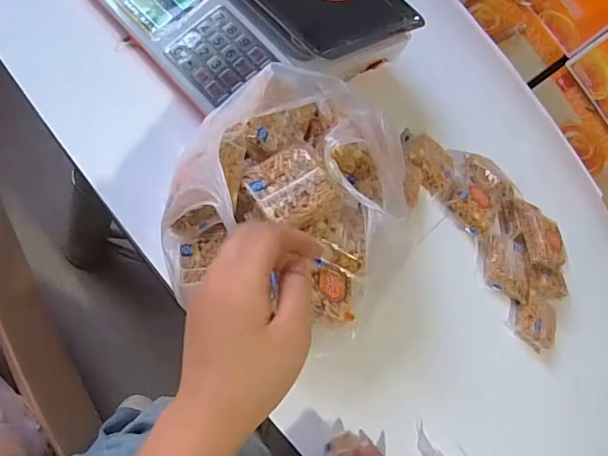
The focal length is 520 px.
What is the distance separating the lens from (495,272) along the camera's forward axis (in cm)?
65.6

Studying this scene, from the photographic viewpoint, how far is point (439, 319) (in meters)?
0.588

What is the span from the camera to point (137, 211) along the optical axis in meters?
0.473

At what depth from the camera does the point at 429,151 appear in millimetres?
668

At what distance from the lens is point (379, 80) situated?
0.721m

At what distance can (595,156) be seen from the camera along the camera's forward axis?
47.35 inches

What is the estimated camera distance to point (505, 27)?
1.235 meters

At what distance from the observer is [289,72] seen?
48.3 centimetres

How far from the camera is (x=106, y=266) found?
84.0 cm
